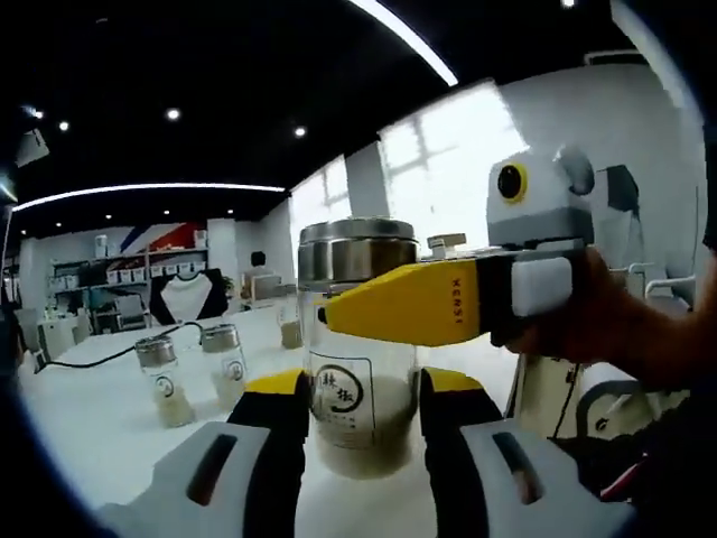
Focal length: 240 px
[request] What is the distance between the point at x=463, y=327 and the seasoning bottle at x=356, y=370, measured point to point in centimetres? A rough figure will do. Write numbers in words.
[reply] Four centimetres.
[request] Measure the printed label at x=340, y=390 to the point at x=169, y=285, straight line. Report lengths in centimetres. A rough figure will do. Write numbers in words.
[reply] One hundred thirty-two centimetres.
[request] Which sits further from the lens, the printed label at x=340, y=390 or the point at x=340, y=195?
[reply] The point at x=340, y=195.
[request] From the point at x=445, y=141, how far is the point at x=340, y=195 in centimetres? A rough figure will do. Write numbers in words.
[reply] One hundred seventy-six centimetres.
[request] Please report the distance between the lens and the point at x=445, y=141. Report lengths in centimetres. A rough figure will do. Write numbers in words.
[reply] Two hundred twenty-three centimetres.
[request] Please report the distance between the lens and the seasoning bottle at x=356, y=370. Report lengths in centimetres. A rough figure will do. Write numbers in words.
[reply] Eight centimetres.
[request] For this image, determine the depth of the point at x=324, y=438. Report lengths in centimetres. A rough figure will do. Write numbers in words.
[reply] Nine centimetres.
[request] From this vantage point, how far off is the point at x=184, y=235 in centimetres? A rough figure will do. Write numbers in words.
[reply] Three hundred ninety centimetres.
